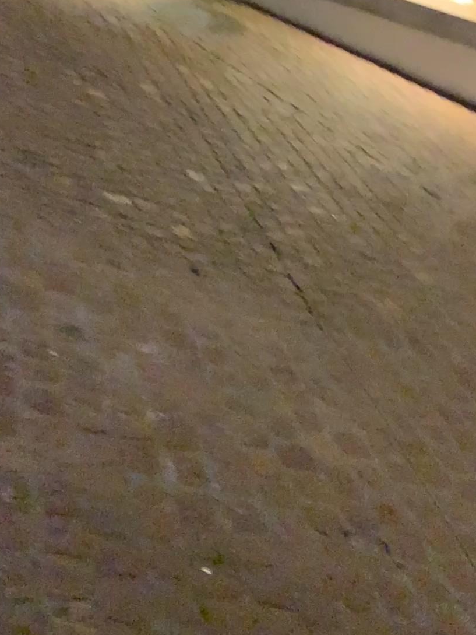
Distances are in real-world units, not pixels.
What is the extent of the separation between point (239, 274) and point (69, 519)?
1.44 metres

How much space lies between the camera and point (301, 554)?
6.68ft

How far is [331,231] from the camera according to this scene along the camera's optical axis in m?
3.83

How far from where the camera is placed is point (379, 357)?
3.00 metres

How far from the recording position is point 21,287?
255cm

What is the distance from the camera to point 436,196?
4.76 m

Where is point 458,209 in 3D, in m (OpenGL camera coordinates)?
(1.13, 0.55, -4.71)

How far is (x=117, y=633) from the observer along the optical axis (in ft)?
5.48

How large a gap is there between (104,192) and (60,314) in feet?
3.11

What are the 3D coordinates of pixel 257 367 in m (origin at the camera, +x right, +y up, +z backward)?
(0.06, -0.14, -2.65)

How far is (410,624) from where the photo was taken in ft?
6.46

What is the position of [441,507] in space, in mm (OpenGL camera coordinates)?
(517, -479, -2396)

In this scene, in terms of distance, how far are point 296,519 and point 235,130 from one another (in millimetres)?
2804

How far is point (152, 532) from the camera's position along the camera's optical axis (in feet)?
6.31

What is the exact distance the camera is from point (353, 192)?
4366 mm
